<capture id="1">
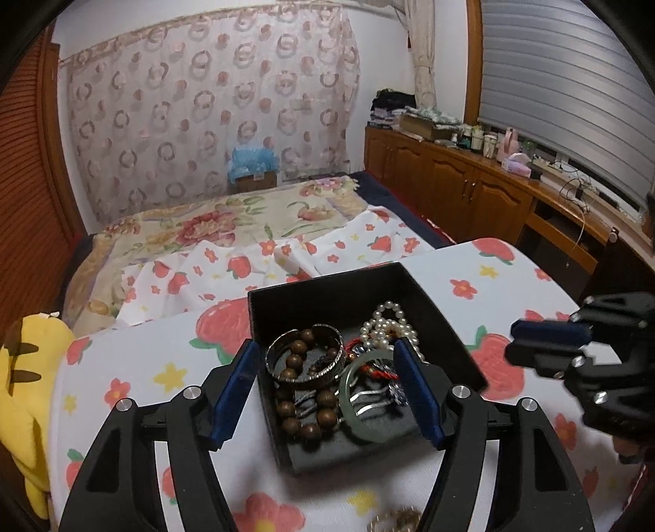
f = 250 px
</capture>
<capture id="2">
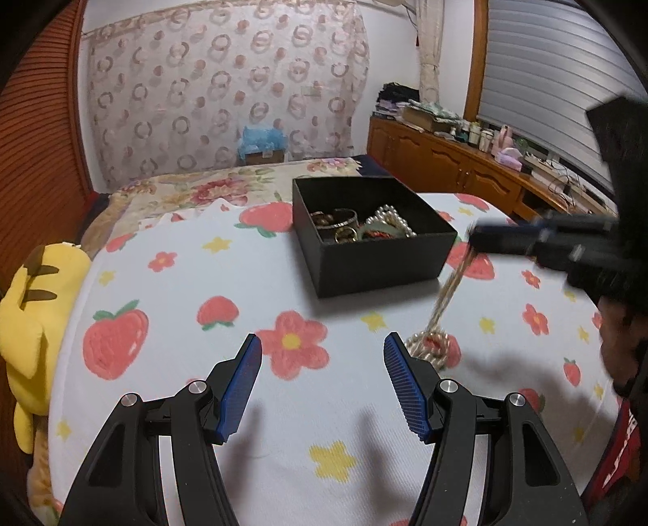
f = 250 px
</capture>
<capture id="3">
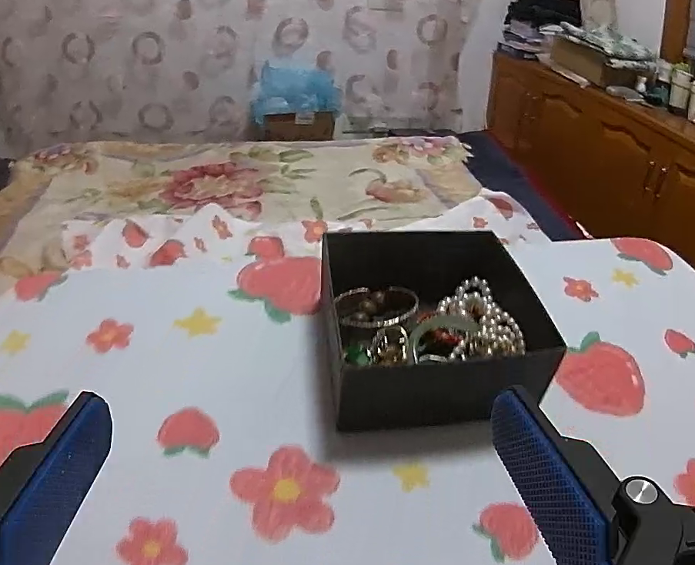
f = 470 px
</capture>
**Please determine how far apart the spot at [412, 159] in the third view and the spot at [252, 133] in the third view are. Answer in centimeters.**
Approx. 100.0 centimeters.

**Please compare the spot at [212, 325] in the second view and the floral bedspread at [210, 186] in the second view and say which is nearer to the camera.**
The spot at [212, 325] in the second view.

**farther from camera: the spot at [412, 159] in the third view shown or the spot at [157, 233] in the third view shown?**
The spot at [412, 159] in the third view shown.

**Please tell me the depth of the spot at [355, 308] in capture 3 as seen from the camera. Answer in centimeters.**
Approx. 34.4 centimeters.

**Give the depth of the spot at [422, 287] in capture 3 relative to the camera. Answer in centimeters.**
Approx. 35.5 centimeters.

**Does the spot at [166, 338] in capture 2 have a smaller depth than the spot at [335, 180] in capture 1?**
Yes.

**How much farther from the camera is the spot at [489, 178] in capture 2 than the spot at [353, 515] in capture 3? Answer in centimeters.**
88.4 centimeters.

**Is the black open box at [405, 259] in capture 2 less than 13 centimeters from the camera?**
No.

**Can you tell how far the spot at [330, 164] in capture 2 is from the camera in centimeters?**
Approx. 131.6 centimeters.

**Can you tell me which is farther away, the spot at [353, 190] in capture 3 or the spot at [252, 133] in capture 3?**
The spot at [252, 133] in capture 3.

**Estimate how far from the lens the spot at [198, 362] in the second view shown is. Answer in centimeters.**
Approx. 15.6 centimeters.

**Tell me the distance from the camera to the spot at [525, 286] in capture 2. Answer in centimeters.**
Approx. 23.9 centimeters.

